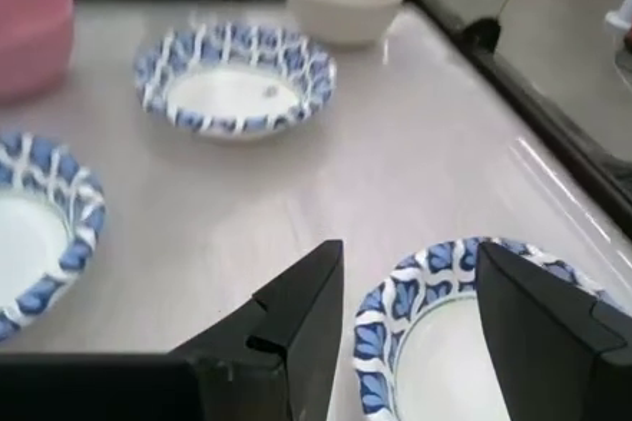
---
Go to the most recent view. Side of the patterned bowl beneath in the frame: right.
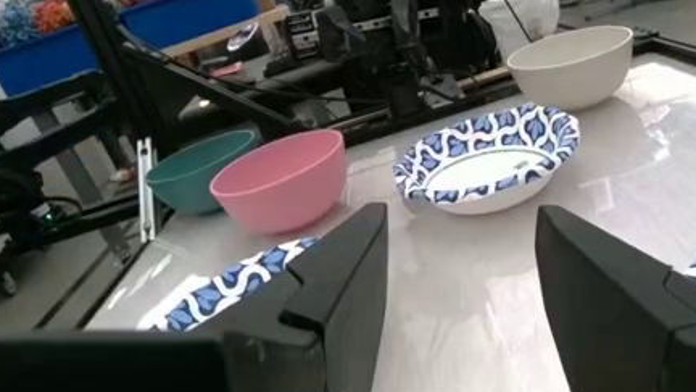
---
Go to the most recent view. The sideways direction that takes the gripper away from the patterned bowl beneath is right.
